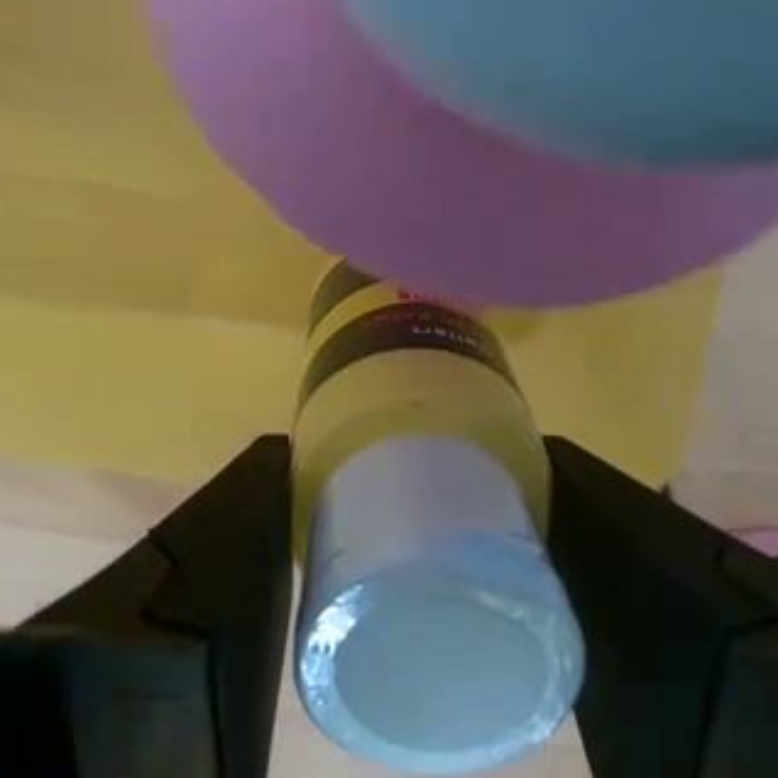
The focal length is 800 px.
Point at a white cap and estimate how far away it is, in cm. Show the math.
Pixel: (436, 647)
Edge pixels: (304, 604), (566, 604)
Span in the image = 566 - 304 = 262 px
Real span ≈ 2.4 cm
Depth = focal length × real span / span in the image = 800 × 2.4 / 262 = 7.3 cm
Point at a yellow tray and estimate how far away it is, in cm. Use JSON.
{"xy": [1, 280], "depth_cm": 19.5}
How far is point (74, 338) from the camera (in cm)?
19.8
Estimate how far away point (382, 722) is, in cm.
7.4
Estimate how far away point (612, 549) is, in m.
0.077
